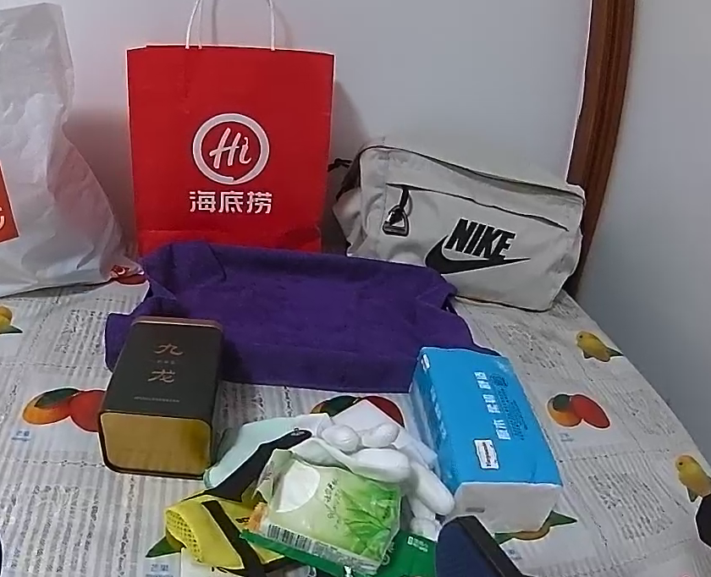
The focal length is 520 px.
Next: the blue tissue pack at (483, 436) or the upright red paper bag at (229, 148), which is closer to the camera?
the blue tissue pack

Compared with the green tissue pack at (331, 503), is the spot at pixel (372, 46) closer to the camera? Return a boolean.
false

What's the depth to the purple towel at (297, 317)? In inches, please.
approx. 21.8 inches

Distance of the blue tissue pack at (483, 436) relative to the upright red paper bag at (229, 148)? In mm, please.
approx. 403 millimetres

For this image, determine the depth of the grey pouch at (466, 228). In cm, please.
approx. 65.1 centimetres

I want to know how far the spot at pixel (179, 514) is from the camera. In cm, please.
approx. 28.3 centimetres

